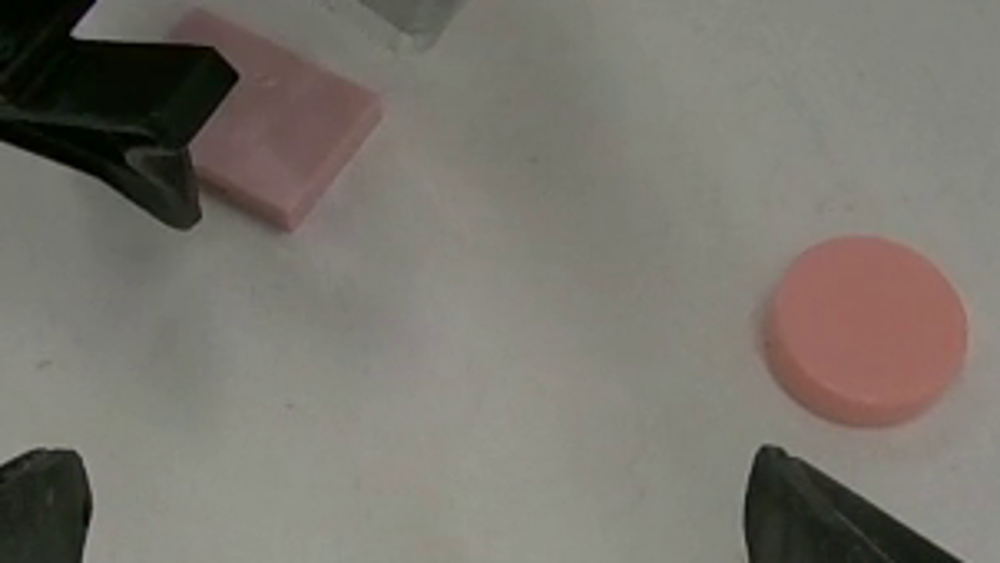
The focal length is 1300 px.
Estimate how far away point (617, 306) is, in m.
0.383
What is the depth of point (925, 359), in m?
0.359
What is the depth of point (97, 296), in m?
0.382
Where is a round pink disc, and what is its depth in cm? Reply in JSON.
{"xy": [869, 322], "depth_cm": 36.4}
